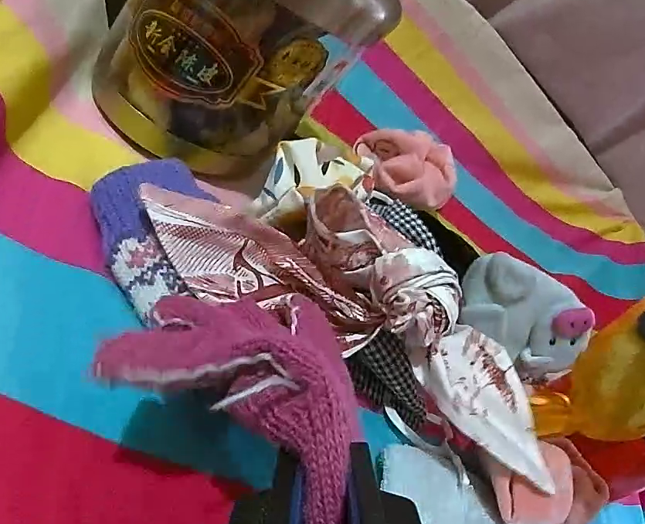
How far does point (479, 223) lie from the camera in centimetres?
55.4

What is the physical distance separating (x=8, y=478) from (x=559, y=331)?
33.3 cm

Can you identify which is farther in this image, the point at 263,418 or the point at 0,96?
the point at 0,96

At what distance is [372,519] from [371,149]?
36.9cm

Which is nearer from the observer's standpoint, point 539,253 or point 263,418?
point 263,418

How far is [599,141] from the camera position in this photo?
651 millimetres

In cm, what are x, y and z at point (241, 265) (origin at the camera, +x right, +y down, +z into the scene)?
(-3.5, 0.1, 20.3)

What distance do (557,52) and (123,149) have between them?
0.564 metres

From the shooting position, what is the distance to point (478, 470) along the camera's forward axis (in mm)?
235

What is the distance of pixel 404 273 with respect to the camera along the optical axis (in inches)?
8.21

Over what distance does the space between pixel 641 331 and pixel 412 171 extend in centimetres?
23.7

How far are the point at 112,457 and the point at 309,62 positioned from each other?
0.196 m

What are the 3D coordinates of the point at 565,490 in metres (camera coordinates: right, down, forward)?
(0.136, 0.121, 0.217)

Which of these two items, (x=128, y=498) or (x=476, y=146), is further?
(x=476, y=146)

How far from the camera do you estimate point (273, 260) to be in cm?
21.1

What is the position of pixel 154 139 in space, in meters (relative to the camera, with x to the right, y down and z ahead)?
(-0.090, -0.068, 0.243)

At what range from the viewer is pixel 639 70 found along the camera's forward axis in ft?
1.737

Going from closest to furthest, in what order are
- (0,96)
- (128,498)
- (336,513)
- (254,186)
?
1. (336,513)
2. (128,498)
3. (0,96)
4. (254,186)

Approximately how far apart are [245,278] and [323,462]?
112 mm

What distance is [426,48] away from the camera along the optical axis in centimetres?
52.5

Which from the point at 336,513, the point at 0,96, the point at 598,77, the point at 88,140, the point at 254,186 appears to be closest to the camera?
the point at 336,513

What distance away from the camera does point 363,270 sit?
0.706 ft

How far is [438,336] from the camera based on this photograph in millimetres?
216
